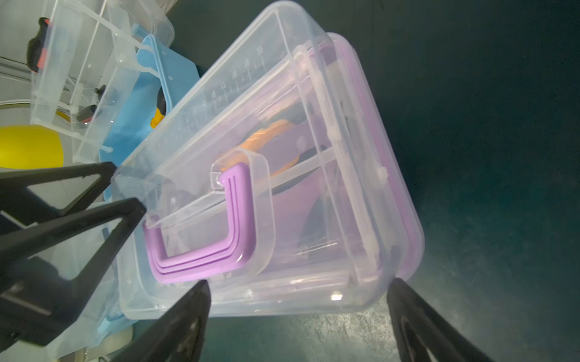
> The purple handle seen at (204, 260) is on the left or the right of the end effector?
left
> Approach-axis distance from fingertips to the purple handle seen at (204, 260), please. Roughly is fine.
approx. 4 cm
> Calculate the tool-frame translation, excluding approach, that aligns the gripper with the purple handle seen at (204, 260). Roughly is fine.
left: 6 cm, then down: 2 cm
